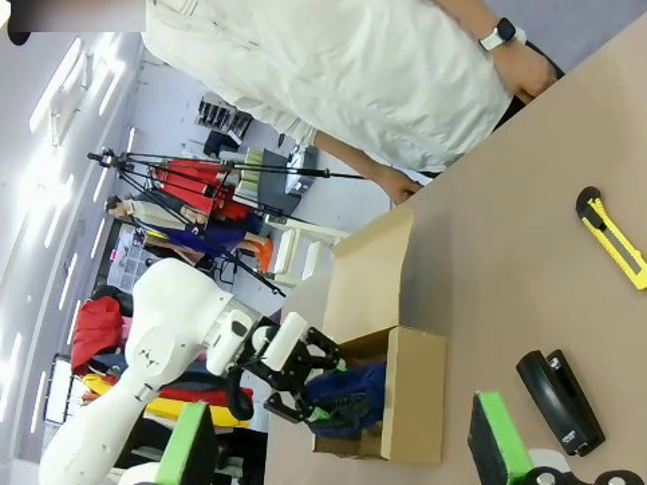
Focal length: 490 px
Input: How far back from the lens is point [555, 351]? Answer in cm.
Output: ~47.4 centimeters
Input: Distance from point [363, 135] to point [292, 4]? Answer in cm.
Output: ~27.5 centimeters
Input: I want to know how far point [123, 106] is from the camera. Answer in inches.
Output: ~220.2 inches
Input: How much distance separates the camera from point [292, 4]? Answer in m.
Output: ~0.643 meters
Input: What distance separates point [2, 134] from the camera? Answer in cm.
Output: ~305.0 centimeters
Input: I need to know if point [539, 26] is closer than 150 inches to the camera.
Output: yes
